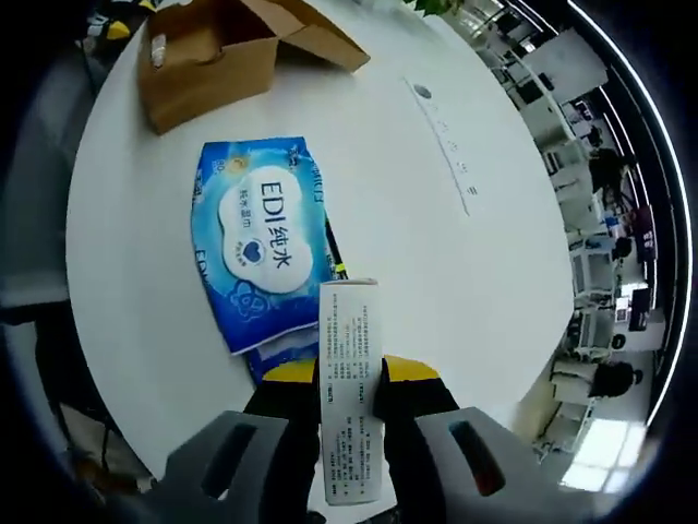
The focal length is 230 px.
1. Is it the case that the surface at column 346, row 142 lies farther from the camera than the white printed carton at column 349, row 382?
yes
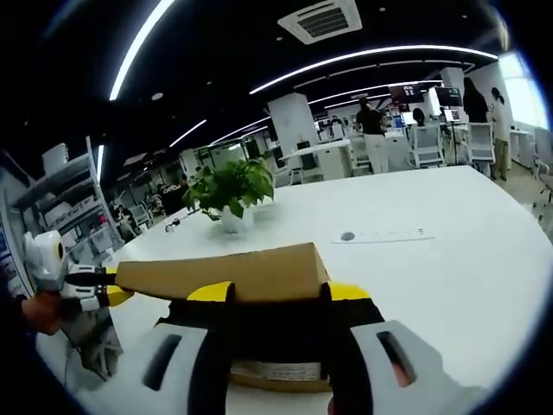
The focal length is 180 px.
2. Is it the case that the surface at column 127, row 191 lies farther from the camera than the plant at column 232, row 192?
yes
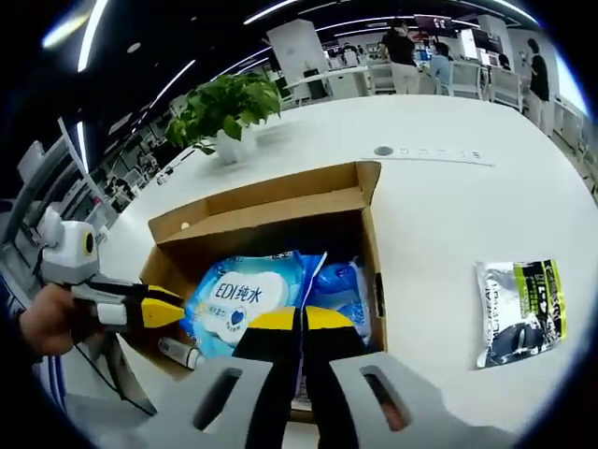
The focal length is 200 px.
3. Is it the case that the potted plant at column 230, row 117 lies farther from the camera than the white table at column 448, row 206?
yes
